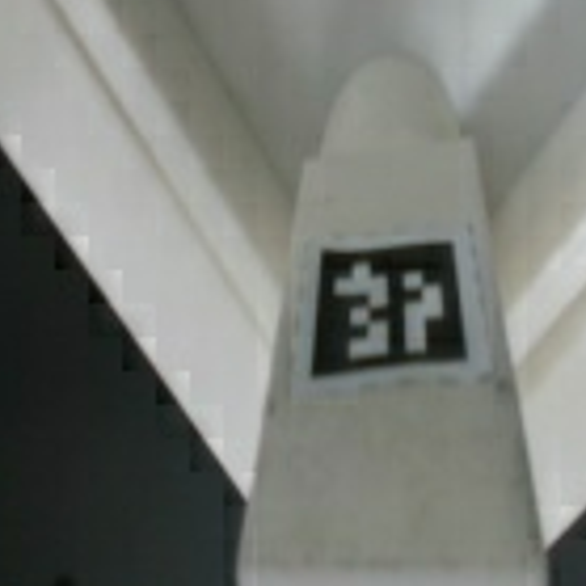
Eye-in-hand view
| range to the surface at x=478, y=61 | 0.143m |
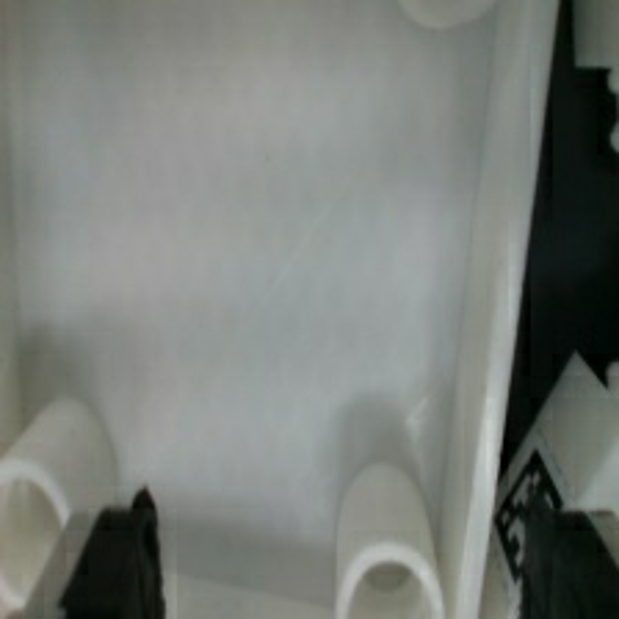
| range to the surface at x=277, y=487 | 0.159m |
